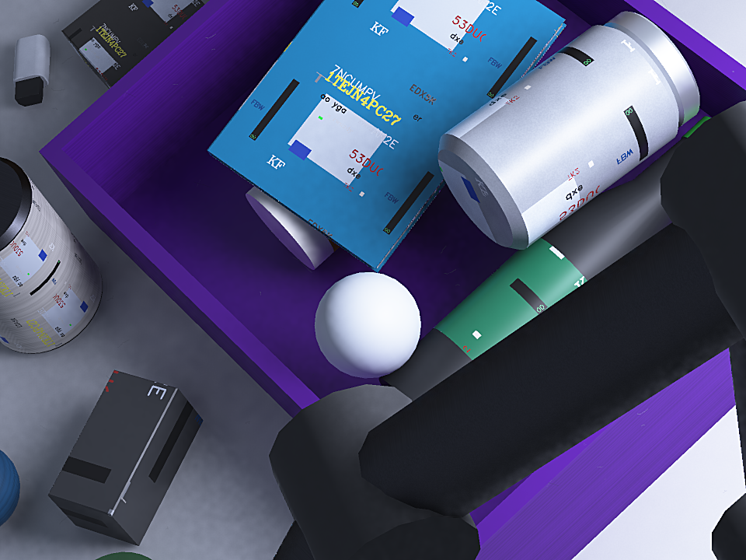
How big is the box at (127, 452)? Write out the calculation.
Actual span ~ 9.2 cm
Endpoints: (88, 529), (163, 384)
Apparent span = sqrt((163 - 88)**2 + (529 - 384)**2) = 163 px
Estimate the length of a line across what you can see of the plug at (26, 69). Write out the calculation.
Actual span ~ 2.2 cm
Endpoints: (14, 69), (48, 71)
Apparent span = sqrt((48 - 14)**2 + (71 - 69)**2) = 34 px
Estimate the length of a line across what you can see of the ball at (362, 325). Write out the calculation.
Actual span ~ 5.6 cm
Endpoints: (315, 325), (420, 325)
Apparent span = 420 - 315 = 105 px
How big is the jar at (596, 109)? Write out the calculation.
Actual span ~ 14.3 cm
Endpoints: (462, 207), (678, 50)
Apparent span = sqrt((678 - 462)**2 + (207 - 50)**2) = 267 px
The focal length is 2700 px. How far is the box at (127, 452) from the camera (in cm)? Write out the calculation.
Depth = focal length * actual span / apparent span = 2700 * 9.2 / 163 = 152.4 cm
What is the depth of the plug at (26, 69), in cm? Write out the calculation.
Depth = focal length * actual span / apparent span = 2700 * 2.2 / 34 = 174.7 cm
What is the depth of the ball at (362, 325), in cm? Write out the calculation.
Depth = focal length * actual span / apparent span = 2700 * 5.6 / 105 = 144.0 cm
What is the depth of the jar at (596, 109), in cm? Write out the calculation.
Depth = focal length * actual span / apparent span = 2700 * 14.3 / 267 = 144.6 cm
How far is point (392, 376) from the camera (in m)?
1.444
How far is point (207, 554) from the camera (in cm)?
149.6
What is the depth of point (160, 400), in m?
1.510
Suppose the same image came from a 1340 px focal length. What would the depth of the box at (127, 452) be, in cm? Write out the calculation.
Depth = focal length * actual span / apparent span = 1340 * 9.2 / 163 = 75.6 cm
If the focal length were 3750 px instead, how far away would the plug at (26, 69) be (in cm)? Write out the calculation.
Depth = focal length * actual span / apparent span = 3750 * 2.2 / 34 = 242.6 cm
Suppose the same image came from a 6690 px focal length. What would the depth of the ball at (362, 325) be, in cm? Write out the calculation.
Depth = focal length * actual span / apparent span = 6690 * 5.6 / 105 = 356.8 cm
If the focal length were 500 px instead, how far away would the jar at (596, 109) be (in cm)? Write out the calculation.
Depth = focal length * actual span / apparent span = 500 * 14.3 / 267 = 26.8 cm
